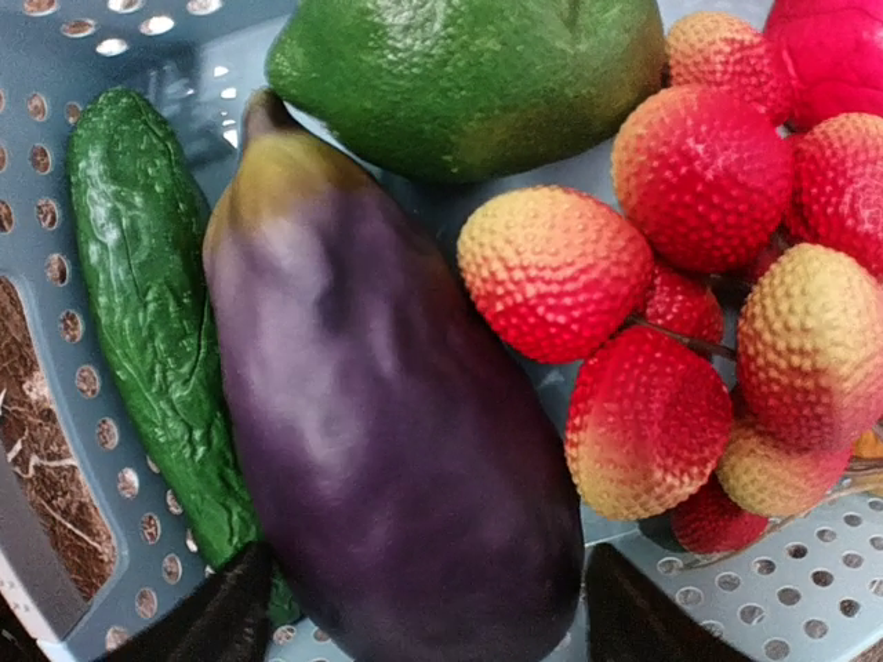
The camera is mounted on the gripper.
Which lies at a smaller distance from the gripper's fingertips, the basket near 802,596 or the eggplant near 400,448? Answer: the eggplant
Pretend the robot grabs the green cucumber near 142,210 and brings it to the eggplant near 400,448. Does the gripper carry it left or right in the frame? Answer: right
Moving forward 0.5 inches, would the gripper's fingertips stop short of the green cucumber near 142,210? Answer: yep
